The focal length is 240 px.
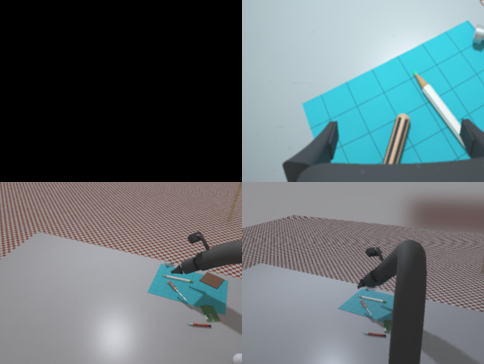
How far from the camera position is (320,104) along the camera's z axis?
0.916 ft

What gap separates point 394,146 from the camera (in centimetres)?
23.0

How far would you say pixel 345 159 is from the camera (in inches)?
9.87

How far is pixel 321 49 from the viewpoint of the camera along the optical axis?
308 mm

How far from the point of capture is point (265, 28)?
1.139 feet

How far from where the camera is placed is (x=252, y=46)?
0.340 meters
